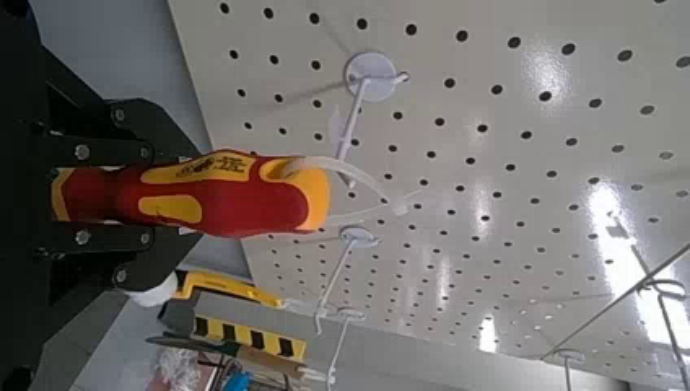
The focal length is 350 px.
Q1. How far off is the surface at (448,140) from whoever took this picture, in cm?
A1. 25.1

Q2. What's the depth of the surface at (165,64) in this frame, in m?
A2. 0.291

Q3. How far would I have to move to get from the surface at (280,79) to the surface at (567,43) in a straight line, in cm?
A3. 17.4

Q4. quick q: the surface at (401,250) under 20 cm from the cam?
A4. No.

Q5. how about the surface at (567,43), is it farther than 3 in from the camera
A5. Yes.

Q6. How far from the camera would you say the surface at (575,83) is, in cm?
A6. 20.5

